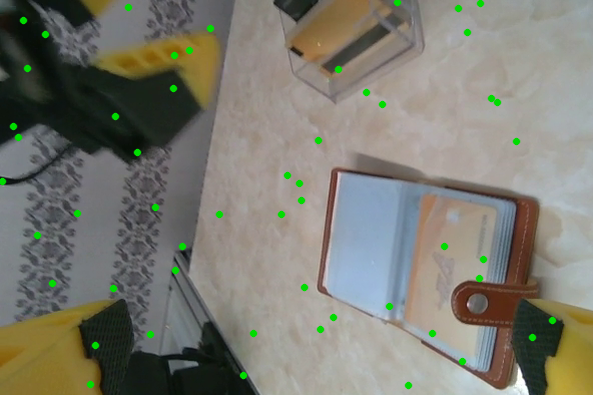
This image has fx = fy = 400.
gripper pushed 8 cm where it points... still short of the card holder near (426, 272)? yes
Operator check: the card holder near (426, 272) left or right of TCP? Going by the photo, right.
